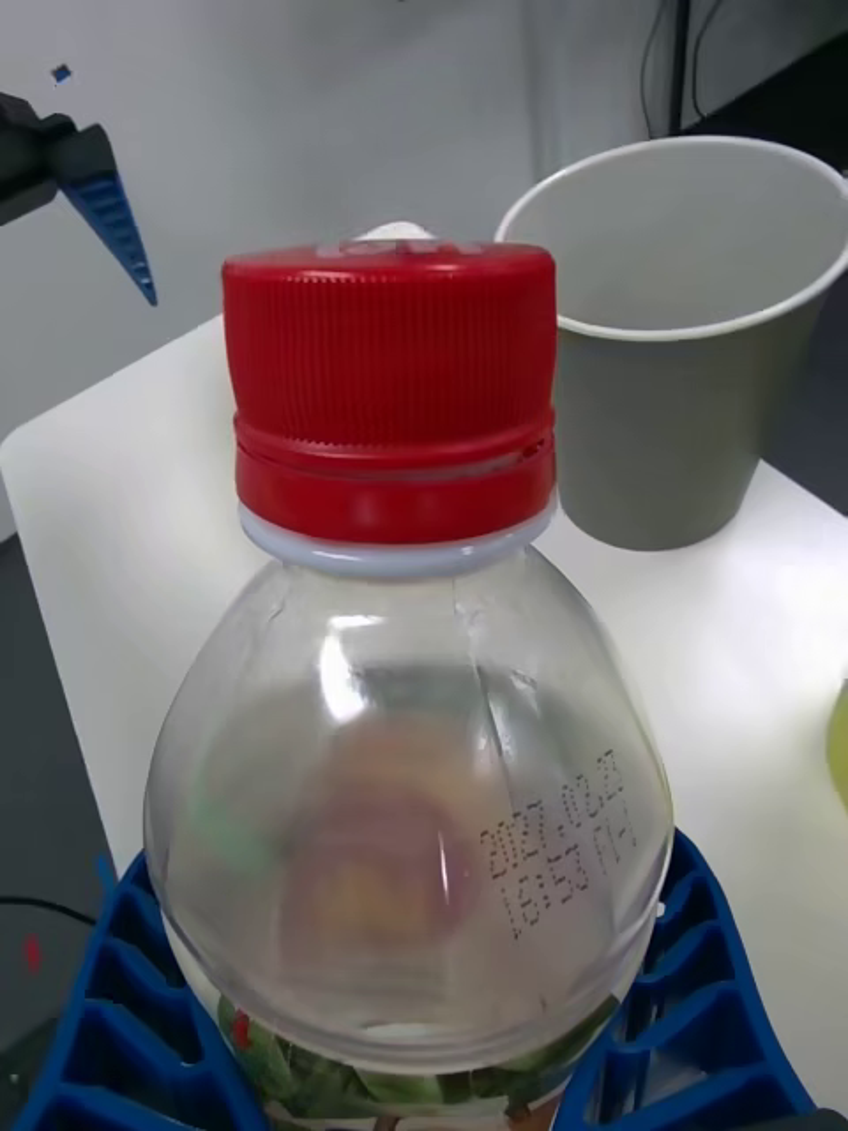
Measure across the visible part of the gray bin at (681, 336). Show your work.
True size ~ 26.1 cm
Edge pixels: (654, 141), (742, 499)
Apparent size = sqrt((742 - 654)**2 + (499 - 141)**2) = 369 px
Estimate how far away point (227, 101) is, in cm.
150.3
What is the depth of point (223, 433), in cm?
76.4
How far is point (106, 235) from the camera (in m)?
0.399
